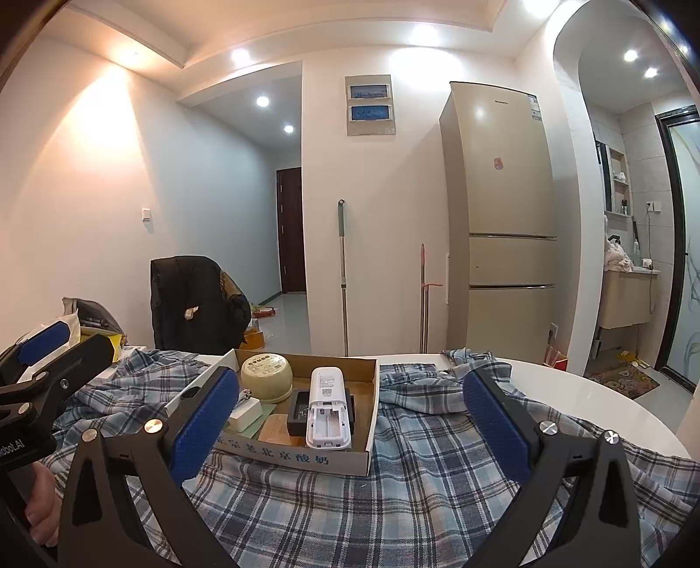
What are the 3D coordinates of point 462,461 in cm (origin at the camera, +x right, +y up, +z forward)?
(11.6, -17.4, 21.8)

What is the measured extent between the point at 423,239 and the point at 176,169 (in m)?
2.181

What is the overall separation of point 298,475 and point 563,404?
355 millimetres

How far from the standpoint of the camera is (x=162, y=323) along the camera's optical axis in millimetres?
1295

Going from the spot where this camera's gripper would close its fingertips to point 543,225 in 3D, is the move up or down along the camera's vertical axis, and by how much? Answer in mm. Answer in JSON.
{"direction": "up", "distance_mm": 368}

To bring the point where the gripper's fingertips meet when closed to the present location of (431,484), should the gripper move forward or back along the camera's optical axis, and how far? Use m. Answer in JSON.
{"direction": "forward", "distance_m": 0.055}

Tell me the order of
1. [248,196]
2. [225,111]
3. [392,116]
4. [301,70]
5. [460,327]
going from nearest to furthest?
[460,327], [392,116], [301,70], [225,111], [248,196]

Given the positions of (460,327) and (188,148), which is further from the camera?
(188,148)

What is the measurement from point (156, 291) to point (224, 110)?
218.8cm

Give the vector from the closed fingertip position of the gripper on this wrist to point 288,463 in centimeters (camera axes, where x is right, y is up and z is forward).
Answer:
(-6.0, -13.3, 9.2)

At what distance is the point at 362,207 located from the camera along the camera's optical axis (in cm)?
164.7

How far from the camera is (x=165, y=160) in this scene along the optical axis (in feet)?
5.576

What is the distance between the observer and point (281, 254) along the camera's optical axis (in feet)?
14.708

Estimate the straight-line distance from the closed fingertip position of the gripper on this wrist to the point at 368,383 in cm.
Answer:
27.0

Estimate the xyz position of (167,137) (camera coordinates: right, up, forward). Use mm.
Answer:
(-1583, 1352, 1661)

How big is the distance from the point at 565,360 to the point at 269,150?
4637 mm

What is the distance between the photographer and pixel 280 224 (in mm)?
4387

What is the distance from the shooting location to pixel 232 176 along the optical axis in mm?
2870

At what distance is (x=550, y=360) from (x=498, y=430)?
164.3cm

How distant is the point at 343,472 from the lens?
213 mm

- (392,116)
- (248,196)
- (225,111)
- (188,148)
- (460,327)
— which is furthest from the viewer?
(248,196)

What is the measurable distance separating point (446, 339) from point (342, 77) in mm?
1993

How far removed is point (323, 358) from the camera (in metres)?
0.387

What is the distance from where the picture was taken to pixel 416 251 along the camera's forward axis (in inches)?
64.77

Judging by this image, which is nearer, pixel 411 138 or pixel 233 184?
pixel 411 138

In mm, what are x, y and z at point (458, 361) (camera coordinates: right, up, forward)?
(184, -117, 417)

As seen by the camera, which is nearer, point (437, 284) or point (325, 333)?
point (437, 284)
